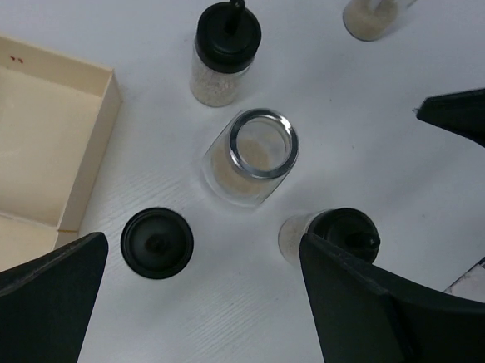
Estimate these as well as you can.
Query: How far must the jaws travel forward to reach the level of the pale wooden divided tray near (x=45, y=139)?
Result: 20.9 cm ahead.
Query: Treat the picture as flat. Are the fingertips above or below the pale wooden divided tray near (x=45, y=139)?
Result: In the picture, the fingertips are below the pale wooden divided tray near (x=45, y=139).
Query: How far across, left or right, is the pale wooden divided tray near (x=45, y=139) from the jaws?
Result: 19.1 cm to the left, roughly.
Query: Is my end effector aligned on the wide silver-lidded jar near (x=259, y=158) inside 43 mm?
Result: no
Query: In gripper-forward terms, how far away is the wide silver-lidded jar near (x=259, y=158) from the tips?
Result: Around 14.8 cm forward.
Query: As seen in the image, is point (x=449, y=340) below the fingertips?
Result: Yes.
